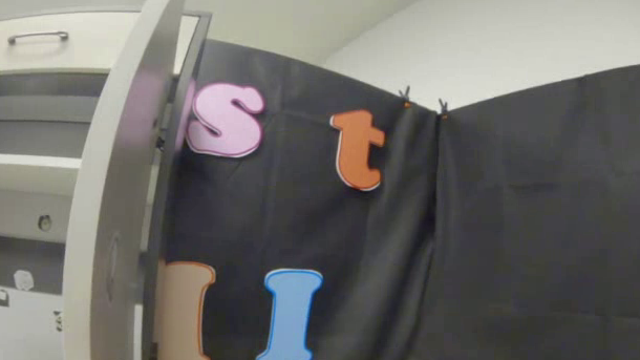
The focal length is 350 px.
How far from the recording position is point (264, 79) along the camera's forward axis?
922mm

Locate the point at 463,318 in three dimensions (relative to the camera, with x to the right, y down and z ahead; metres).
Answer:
(0.412, 0.408, 0.802)

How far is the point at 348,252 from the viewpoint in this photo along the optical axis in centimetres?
89.8

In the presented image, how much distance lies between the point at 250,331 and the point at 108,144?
2.415 ft

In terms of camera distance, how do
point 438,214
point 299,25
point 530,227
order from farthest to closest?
point 299,25 > point 438,214 > point 530,227

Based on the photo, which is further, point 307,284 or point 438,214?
point 438,214

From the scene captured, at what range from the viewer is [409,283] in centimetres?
94.5

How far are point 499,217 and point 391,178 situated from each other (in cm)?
34.6

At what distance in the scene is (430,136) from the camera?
1.136m

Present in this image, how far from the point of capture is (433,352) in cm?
82.2

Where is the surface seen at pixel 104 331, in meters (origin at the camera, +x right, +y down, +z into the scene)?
(-0.132, 0.099, 0.155)

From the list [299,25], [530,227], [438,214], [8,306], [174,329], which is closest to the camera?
[8,306]

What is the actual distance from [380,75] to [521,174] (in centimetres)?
107.4

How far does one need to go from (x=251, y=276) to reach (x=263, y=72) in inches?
25.28

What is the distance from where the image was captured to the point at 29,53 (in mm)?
343

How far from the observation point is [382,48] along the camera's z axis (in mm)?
1751

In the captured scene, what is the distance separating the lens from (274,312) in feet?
2.536

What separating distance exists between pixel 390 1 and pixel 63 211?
6.192 feet

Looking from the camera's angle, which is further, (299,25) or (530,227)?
(299,25)

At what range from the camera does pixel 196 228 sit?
739mm

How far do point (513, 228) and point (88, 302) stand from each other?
3.032 feet

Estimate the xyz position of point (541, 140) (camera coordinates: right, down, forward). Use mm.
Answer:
(621, -162, 802)

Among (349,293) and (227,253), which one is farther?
(349,293)
